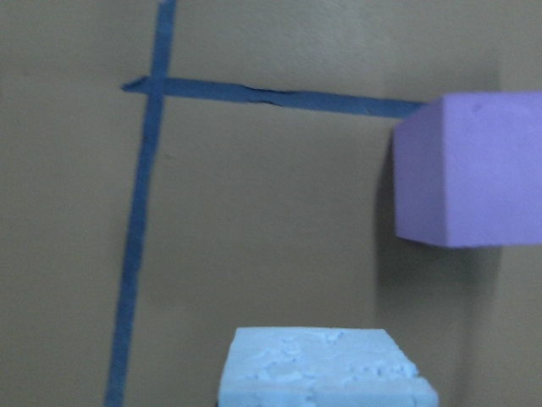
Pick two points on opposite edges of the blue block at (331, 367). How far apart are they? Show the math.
True size ≈ 5.1 cm
Edges: (224, 367), (416, 367)
Size in pixels = 416 − 224 = 192 px
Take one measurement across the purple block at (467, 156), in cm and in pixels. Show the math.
True size ≈ 5.9 cm
Edges: (467, 93), (467, 247)
Size in pixels = 247 − 93 = 154 px
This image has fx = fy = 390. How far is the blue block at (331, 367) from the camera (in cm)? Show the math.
Depth = focal length × true size / size in pixels = 390 × 5.1 / 192 = 10.4 cm
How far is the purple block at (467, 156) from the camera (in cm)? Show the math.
Depth = focal length × true size / size in pixels = 390 × 5.9 / 154 = 14.9 cm
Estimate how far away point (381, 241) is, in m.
0.210
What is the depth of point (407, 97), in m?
0.211
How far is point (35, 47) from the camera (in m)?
0.210
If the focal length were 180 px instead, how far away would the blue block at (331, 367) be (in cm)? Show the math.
Depth = focal length × true size / size in pixels = 180 × 5.1 / 192 = 4.8 cm
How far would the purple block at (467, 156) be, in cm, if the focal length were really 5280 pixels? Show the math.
Depth = focal length × true size / size in pixels = 5280 × 5.9 / 154 = 202.3 cm
